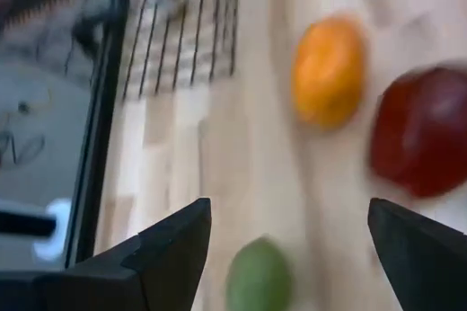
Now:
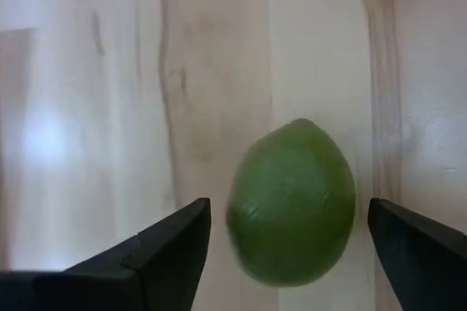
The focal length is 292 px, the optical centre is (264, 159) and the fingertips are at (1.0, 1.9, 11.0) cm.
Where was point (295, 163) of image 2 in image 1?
[257, 261]
